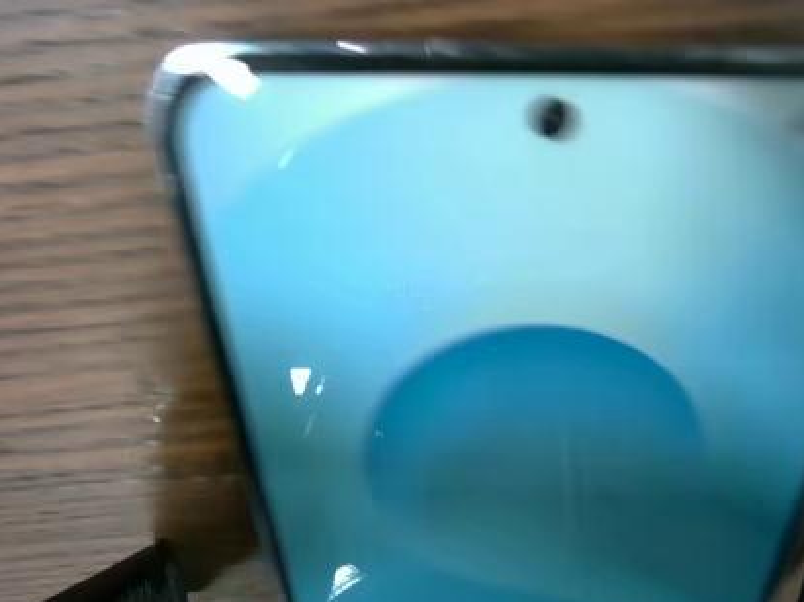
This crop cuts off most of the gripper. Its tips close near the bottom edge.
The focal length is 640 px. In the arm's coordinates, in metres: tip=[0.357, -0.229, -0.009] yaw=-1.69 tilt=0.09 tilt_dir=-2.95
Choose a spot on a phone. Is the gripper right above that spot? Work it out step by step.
Phone: pixel (550, 251)
Spot straight below the gripper: (490, 578)
Offset right in the image ≈ 0.007 m
Offset up in the image ≈ 0.053 m
Image right, in the arm's axes = (cos(yaw), sin(yaw)) = (cos(-1.69), sin(-1.69)) = (-0.119, -0.993)
Image up, in the arm's axes = (-sin(yaw), cos(yaw)) = (0.993, -0.119)
Move = offset right × image right + offset up × image up = 0.007 × (-0.119, -0.993) + 0.053 × (0.993, -0.119) = (0.052, -0.013) m
New position = tip + move = (0.357, -0.229) + (0.052, -0.013) = (0.409, -0.242) m
Distance to move = √(0.052² + (-0.013)²) = 0.054 m
Lined up (within 0.02 m)? 0.054 ≥ 0.02, so no
